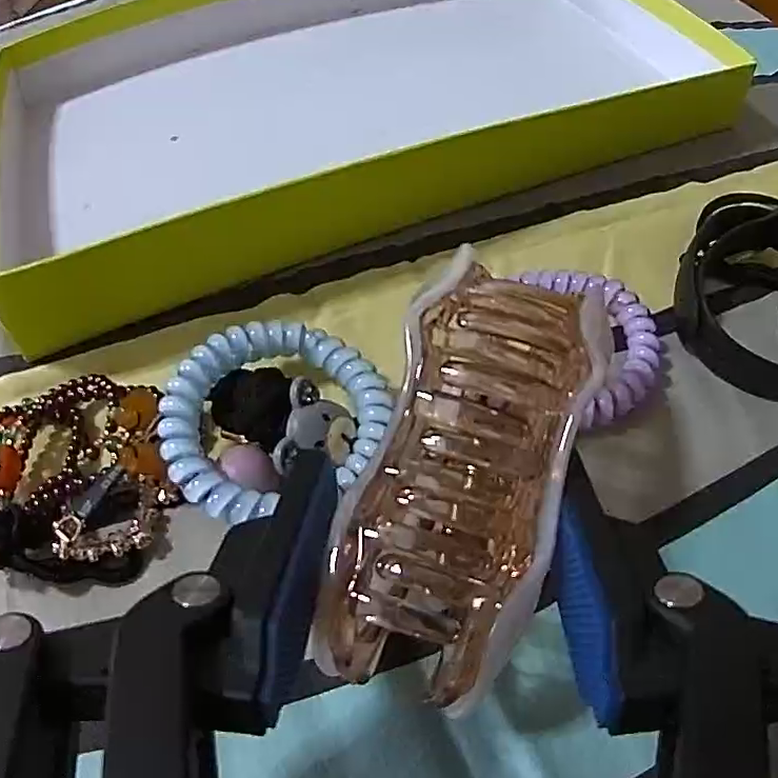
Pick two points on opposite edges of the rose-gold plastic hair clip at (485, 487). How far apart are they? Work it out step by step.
True span ≈ 2.9 cm
Edge pixels: (378, 453), (557, 511)
Span in pixels = sqrt((557 - 378)^2 + (511 - 453)^2) = 188 px
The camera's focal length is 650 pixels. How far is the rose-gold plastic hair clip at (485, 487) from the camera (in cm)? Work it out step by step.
Distance from the camera = focal length * true span / span in pixels = 650 * 2.9 / 188 = 10.0 cm
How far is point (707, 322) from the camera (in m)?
0.164
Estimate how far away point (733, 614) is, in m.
0.068
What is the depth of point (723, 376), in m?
0.165
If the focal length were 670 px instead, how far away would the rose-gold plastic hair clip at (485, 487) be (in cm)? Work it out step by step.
Distance from the camera = focal length * true span / span in pixels = 670 * 2.9 / 188 = 10.3 cm
